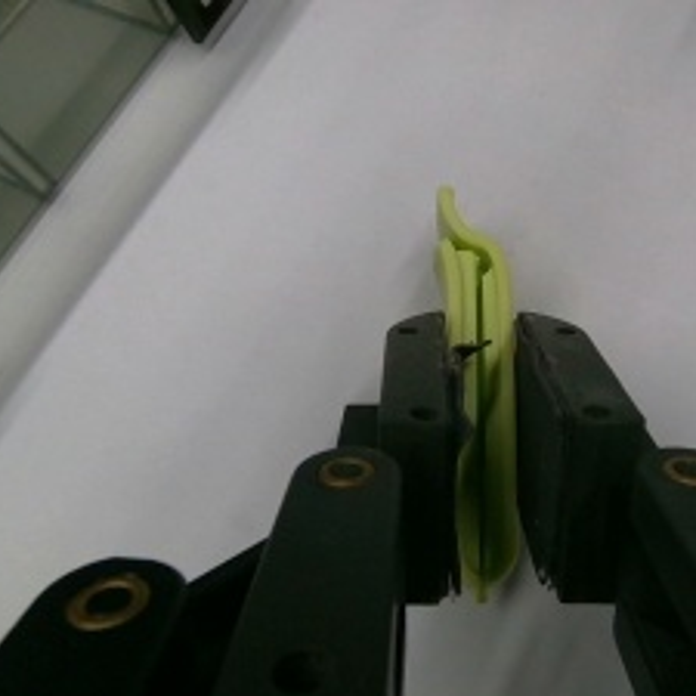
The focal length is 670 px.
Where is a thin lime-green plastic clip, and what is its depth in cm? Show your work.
Position in the image: (471, 255)
Opposite edges: (470, 231), (497, 583)
Span in the image = sqrt((497 - 470)**2 + (583 - 231)**2) = 353 px
Real span ~ 5.5 cm
Depth = focal length * real span / span in the image = 670 * 5.5 / 353 = 10.4 cm
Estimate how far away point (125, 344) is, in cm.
13.2
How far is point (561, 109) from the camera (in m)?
0.14
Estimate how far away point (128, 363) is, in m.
0.13
